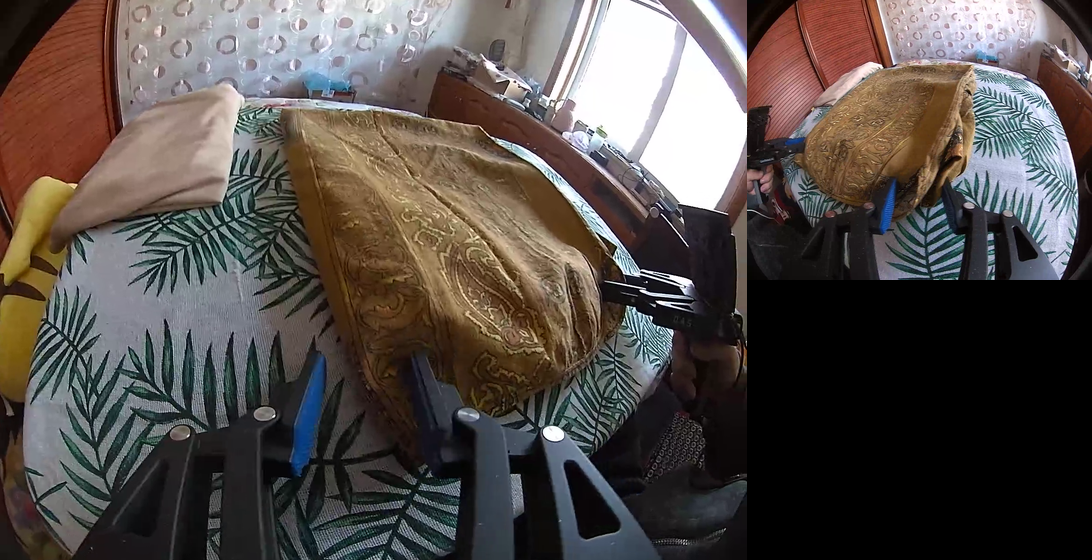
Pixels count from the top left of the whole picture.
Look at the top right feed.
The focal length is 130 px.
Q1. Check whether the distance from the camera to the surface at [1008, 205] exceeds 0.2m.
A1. No.

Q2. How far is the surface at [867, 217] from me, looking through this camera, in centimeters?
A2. I'd estimate 7.1cm.

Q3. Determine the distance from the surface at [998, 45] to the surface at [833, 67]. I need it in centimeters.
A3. Close to 196.9cm.

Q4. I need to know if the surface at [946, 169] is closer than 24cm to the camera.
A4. Yes.

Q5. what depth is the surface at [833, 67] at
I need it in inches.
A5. 30.2in from the camera.

